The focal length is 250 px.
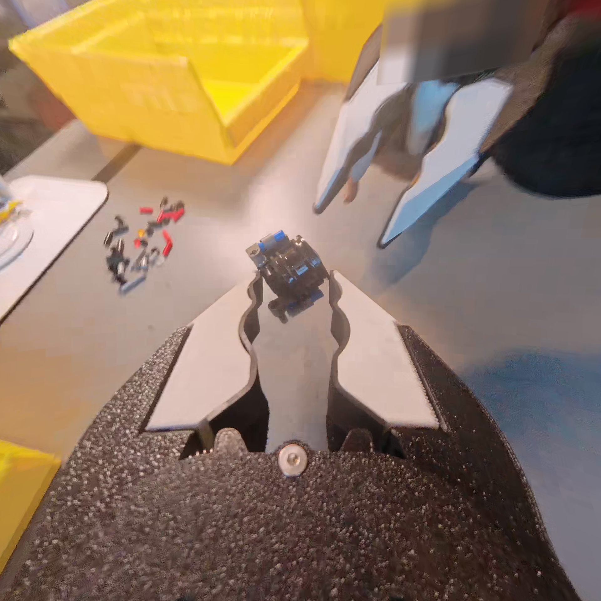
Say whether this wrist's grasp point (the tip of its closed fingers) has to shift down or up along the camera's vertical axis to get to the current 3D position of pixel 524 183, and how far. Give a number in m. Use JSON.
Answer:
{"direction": "up", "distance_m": 0.097}

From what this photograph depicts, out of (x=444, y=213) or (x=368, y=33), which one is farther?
(x=368, y=33)

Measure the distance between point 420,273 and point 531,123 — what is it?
19.9 cm

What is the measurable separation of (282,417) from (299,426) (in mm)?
13

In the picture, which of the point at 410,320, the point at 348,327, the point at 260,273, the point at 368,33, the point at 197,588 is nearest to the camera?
the point at 197,588

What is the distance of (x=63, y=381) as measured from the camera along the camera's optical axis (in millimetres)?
199

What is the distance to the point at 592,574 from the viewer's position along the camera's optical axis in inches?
4.82

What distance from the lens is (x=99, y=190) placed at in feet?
1.013

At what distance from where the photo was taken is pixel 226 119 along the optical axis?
262 millimetres

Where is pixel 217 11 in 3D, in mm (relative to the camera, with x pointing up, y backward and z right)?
(401, -350, -116)

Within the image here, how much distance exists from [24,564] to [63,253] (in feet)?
0.837

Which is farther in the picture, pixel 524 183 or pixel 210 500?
pixel 524 183

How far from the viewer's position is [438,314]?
0.194 metres

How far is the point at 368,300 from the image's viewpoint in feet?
0.359

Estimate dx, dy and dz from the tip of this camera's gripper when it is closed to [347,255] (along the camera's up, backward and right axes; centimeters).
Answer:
(2.6, -7.7, 4.3)

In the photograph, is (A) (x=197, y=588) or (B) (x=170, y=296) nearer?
(A) (x=197, y=588)

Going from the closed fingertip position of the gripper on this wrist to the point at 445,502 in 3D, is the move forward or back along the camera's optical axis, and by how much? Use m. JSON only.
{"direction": "back", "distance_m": 0.106}

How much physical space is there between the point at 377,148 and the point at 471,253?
0.119 metres

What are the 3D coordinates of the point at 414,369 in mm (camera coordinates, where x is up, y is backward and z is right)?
(-21, -77, 35)

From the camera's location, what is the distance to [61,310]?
23.2 cm

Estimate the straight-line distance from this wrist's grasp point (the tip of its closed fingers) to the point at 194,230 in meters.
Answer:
0.168

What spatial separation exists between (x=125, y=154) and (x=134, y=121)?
0.160 feet

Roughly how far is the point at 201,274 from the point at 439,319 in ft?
0.682

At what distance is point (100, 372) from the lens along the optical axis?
0.200 metres

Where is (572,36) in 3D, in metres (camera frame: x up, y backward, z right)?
(0.164, -0.157, 0.169)

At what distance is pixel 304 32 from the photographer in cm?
32.7

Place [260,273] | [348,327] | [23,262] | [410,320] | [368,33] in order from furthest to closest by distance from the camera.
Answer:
[368,33] → [23,262] → [410,320] → [260,273] → [348,327]
